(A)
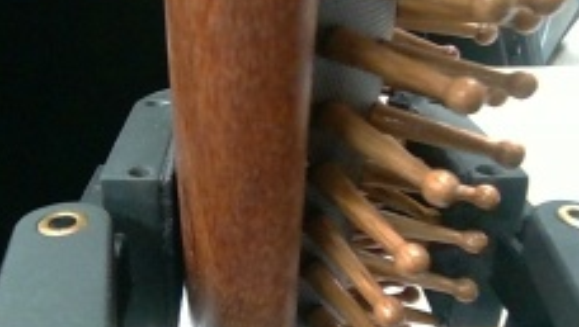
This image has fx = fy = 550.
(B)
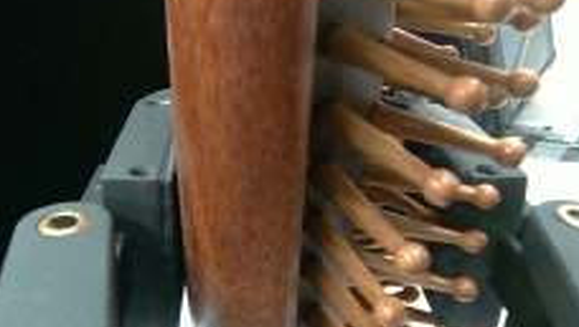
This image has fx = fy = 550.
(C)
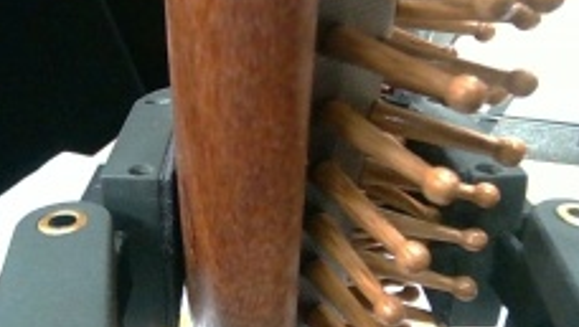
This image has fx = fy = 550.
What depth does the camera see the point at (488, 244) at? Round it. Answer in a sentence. The depth is 9 cm.
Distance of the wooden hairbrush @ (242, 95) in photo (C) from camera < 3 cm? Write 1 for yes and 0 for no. 0
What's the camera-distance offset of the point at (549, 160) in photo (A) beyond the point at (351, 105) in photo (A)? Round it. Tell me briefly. Something like 29 cm.
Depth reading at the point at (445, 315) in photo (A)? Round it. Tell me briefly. 9 cm or so.
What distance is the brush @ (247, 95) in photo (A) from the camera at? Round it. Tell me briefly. Approximately 6 cm.
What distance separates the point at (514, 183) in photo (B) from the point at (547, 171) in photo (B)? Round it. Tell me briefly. Around 44 cm.
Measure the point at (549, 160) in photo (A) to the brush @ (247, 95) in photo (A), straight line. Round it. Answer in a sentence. That's roughly 35 cm.
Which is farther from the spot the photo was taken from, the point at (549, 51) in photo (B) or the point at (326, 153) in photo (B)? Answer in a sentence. The point at (549, 51) in photo (B) is the more distant one.
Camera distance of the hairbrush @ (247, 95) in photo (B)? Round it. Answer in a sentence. The depth is 6 cm.
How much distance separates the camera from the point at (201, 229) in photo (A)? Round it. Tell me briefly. Estimated at 7 cm.
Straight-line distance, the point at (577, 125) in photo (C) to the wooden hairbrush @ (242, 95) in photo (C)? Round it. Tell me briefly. Roughly 166 cm in a straight line.
